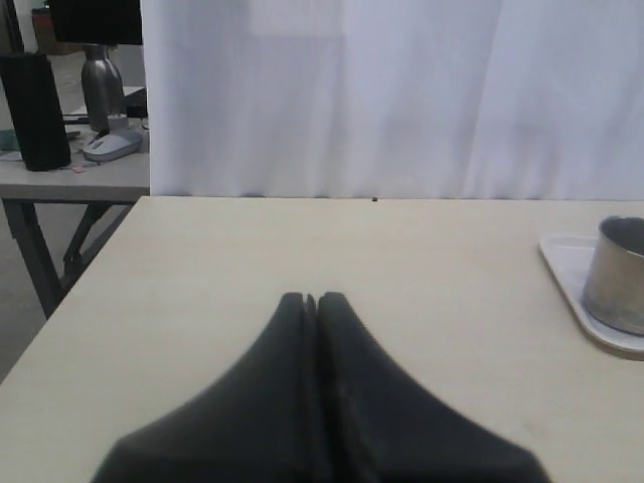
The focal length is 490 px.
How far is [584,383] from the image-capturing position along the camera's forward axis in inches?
15.33

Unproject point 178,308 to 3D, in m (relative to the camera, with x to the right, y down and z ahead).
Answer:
(-0.133, 0.084, 0.466)

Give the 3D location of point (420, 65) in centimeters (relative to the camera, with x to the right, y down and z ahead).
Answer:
(12.0, -18.4, 59.9)

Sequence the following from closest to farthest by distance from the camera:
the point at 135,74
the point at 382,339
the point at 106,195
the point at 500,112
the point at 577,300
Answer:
the point at 382,339, the point at 577,300, the point at 500,112, the point at 106,195, the point at 135,74

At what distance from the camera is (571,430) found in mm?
350

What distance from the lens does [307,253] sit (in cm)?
55.6

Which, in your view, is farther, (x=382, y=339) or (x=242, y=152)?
(x=242, y=152)

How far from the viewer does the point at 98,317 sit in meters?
0.455

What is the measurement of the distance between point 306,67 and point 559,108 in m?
0.324

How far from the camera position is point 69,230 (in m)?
0.997

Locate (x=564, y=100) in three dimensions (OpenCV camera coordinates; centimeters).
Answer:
(30.5, -14.9, 62.6)

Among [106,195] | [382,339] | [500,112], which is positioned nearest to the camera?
[382,339]

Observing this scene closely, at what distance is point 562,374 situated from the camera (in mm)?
397

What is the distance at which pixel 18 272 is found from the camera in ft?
5.456

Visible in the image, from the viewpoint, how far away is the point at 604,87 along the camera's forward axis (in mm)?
618

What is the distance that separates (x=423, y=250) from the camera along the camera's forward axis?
0.566m

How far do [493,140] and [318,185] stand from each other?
237mm

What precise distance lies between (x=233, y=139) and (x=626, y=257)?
1.480 ft

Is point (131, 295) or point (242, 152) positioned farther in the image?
point (242, 152)

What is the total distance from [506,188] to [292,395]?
0.670 meters

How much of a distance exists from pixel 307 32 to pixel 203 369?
389 mm

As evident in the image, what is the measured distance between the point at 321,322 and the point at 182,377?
326 millimetres

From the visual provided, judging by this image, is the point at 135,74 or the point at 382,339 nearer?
the point at 382,339
